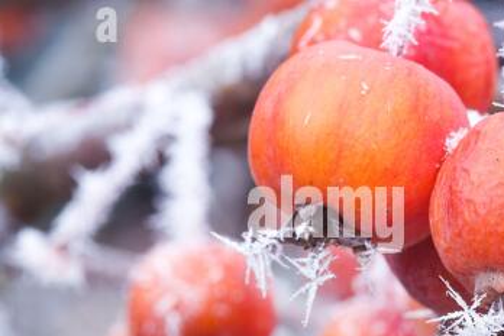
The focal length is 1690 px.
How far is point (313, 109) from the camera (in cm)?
20.3
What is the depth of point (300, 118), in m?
0.20
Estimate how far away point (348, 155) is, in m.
0.20
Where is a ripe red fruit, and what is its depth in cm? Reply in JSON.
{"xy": [354, 126], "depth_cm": 20.1}
